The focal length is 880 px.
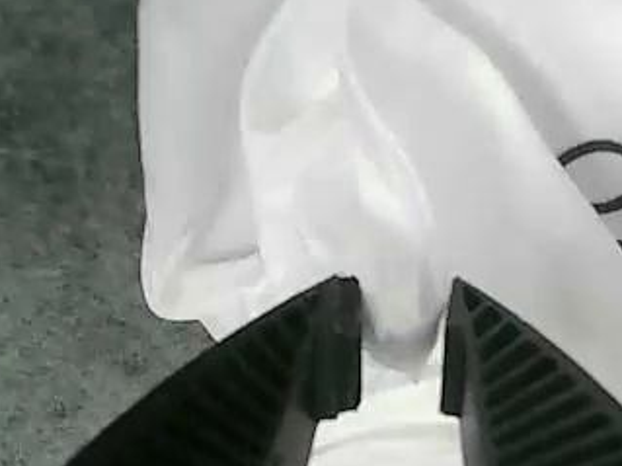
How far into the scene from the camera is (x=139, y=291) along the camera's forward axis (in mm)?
194

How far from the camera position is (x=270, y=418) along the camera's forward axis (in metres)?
0.105

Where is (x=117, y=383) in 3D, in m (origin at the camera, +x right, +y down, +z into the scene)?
(-0.043, 0.033, 0.209)

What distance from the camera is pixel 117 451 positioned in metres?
0.098

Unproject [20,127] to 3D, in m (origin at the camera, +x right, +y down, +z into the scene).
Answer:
(-0.055, -0.020, 0.176)

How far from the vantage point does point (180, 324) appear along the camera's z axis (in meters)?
0.197

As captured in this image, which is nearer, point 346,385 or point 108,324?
point 346,385

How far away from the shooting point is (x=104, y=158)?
177 mm

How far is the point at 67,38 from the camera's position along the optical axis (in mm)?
164

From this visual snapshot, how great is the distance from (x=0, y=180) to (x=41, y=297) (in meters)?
0.029

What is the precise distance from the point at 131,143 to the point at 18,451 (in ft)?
0.302

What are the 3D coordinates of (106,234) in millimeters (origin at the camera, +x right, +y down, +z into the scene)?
(-41, 0, 187)

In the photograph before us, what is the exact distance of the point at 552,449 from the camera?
96mm

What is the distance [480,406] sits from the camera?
105 mm

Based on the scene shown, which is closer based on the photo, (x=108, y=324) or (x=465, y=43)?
(x=465, y=43)

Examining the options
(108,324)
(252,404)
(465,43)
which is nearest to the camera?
(252,404)

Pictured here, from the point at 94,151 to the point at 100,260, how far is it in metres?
0.026

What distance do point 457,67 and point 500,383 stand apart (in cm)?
5.2

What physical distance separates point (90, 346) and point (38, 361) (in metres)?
0.013

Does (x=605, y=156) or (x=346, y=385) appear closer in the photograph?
(x=346, y=385)

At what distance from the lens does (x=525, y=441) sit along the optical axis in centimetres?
9.8

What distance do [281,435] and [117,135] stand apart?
8.8 centimetres

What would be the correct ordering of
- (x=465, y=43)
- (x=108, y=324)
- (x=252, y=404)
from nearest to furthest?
1. (x=252, y=404)
2. (x=465, y=43)
3. (x=108, y=324)
